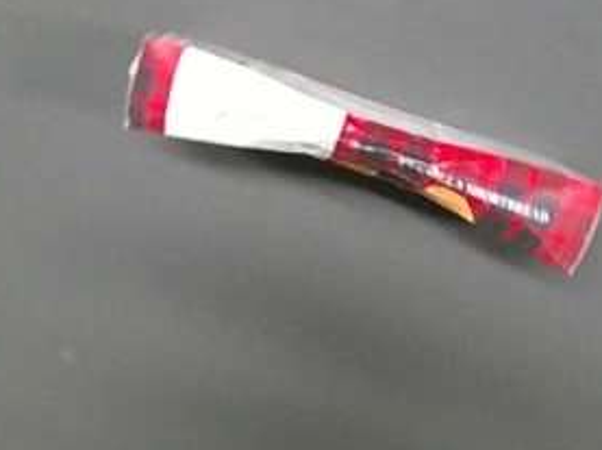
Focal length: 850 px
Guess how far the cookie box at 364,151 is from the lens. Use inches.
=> 14.0
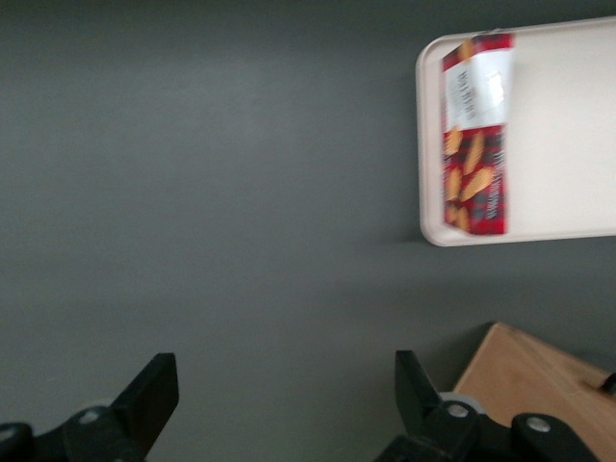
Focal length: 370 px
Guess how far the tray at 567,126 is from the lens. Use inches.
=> 18.6
